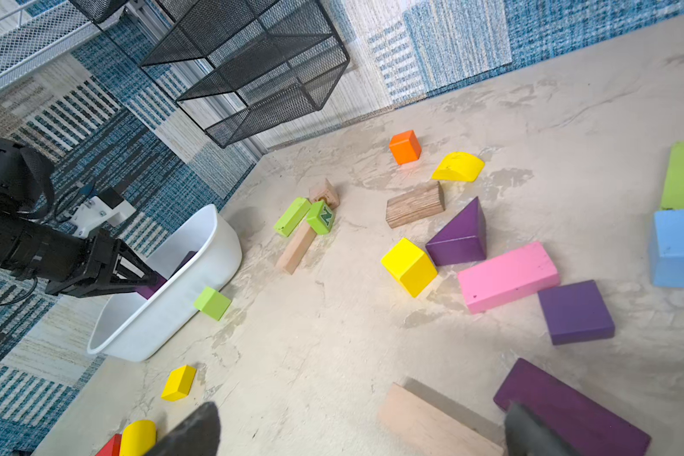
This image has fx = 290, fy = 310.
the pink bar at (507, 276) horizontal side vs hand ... right
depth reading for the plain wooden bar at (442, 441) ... 167 mm
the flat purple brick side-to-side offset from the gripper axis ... right 107 mm
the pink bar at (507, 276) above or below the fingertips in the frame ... above
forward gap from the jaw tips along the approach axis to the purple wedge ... 146 mm
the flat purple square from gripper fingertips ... 144 mm
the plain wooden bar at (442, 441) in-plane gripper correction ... right 44 mm / down 75 mm
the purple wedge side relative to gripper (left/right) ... right
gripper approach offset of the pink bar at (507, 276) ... 114 mm
